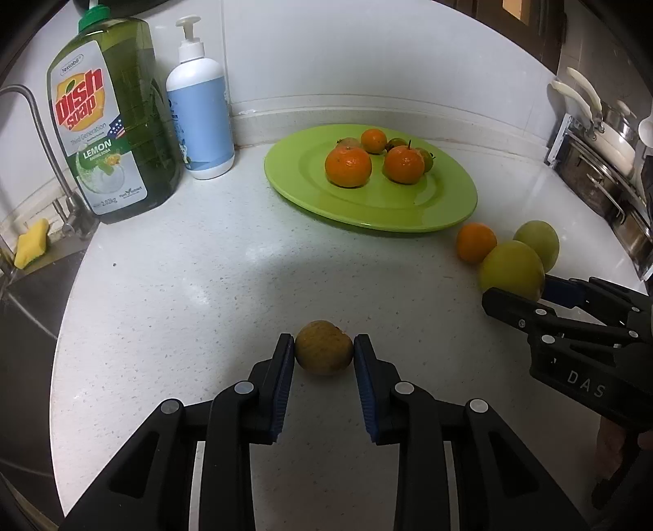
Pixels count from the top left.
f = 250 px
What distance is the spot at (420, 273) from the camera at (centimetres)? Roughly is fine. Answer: 17
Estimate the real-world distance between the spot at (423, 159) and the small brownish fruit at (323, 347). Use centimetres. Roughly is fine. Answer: 21
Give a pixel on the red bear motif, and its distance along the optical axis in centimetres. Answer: No red bear motif in this image.
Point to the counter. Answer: (204, 286)
